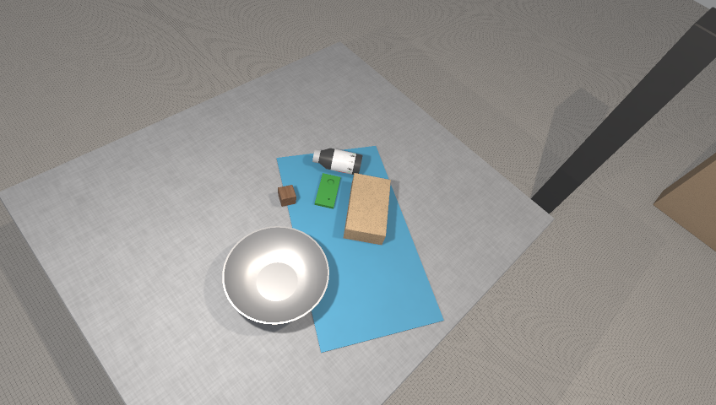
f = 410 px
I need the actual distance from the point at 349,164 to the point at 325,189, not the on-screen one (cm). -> 7.7 centimeters
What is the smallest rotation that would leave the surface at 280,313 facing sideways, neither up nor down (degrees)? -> 52°
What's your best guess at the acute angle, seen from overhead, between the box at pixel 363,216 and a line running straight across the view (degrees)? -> 83°
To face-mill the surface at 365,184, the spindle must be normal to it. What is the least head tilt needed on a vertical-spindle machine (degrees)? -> 0°
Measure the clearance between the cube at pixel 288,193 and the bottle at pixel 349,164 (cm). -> 8.3 centimeters
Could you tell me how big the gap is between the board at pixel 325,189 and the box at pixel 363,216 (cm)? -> 2.7 centimeters
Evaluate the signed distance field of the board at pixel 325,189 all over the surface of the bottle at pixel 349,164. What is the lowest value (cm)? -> 1.1 centimeters
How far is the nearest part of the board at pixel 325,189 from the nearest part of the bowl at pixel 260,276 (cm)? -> 10.3 centimeters
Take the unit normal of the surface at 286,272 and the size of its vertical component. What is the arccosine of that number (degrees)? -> 0°
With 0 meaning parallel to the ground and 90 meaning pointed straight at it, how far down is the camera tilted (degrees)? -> 56°
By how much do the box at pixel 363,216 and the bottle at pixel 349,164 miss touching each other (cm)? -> 1.3 centimeters
